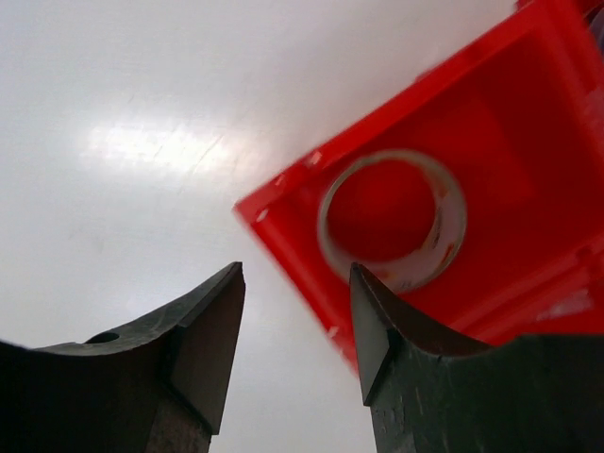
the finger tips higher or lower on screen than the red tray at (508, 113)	Lower
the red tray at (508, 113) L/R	Right
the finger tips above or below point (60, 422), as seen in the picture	Above
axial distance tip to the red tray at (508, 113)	10.2 cm
